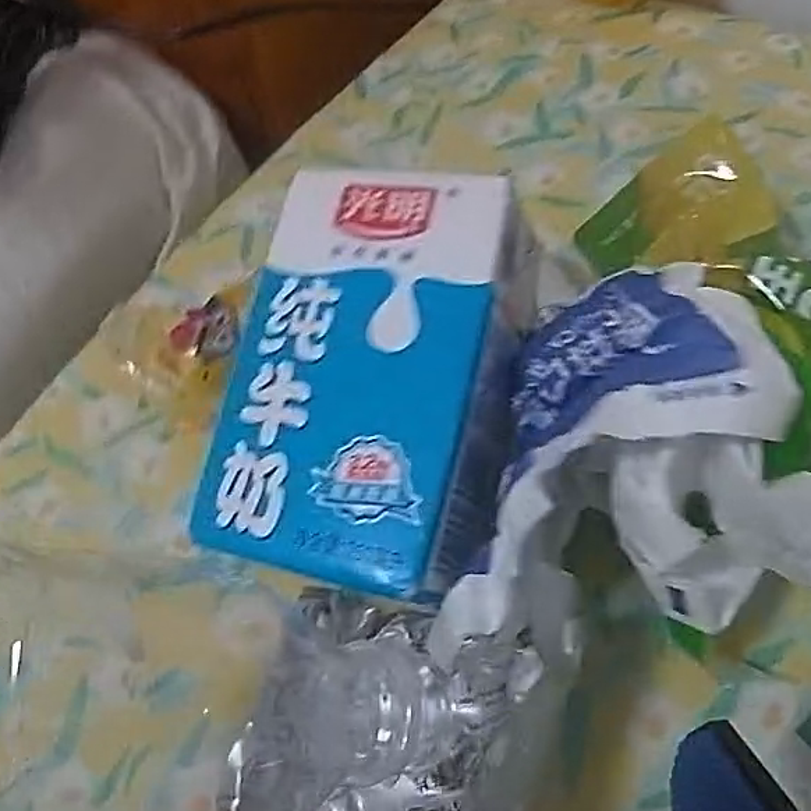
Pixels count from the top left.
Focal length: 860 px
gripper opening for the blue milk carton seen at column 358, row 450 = 0.070 m
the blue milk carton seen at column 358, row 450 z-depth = 0.199 m
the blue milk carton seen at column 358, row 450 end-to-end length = 0.104 m
